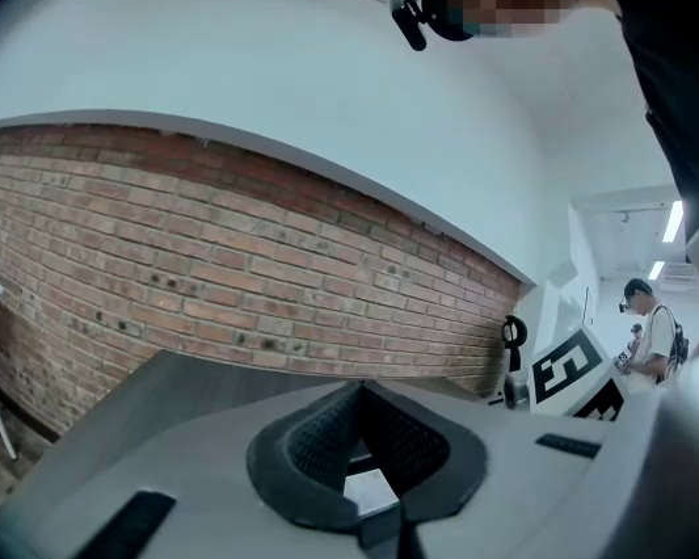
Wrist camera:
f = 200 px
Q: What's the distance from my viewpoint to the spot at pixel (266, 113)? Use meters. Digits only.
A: 0.450
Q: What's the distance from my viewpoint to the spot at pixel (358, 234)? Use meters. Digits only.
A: 0.712
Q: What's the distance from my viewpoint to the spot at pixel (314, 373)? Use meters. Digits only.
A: 0.662
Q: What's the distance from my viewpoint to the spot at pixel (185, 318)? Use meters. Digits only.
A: 0.512
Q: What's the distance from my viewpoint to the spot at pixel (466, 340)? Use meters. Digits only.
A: 0.953
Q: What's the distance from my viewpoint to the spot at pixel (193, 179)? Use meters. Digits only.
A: 0.506
